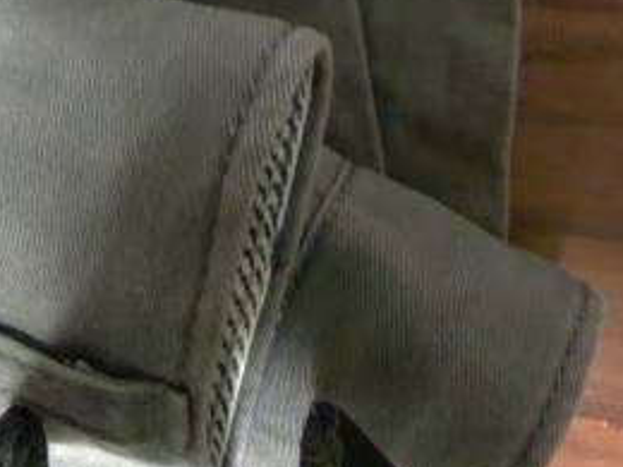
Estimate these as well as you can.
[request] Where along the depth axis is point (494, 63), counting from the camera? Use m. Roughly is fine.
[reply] 0.13 m
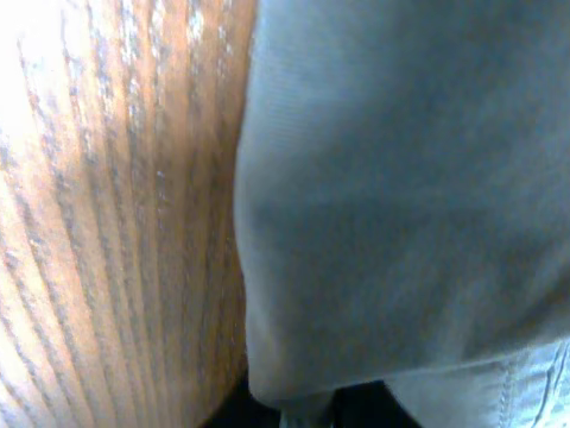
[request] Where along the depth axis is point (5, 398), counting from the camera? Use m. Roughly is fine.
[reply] 0.09 m
